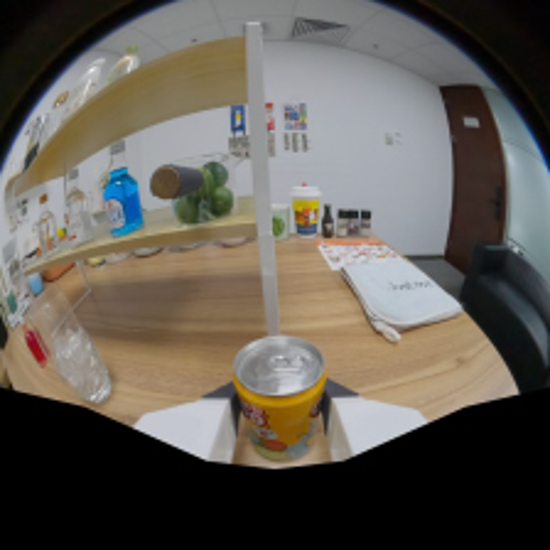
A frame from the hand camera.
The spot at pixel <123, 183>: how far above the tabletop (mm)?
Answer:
~210 millimetres
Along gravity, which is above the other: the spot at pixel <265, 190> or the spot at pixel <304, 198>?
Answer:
the spot at pixel <265, 190>
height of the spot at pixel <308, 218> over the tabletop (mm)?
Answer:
~65 millimetres
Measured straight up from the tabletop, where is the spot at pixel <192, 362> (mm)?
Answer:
~0 millimetres
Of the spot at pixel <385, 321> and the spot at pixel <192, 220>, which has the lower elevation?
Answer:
the spot at pixel <385, 321>
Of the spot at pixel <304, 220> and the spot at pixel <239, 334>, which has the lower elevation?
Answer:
the spot at pixel <239, 334>
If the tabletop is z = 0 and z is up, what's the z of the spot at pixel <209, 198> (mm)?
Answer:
~180 millimetres
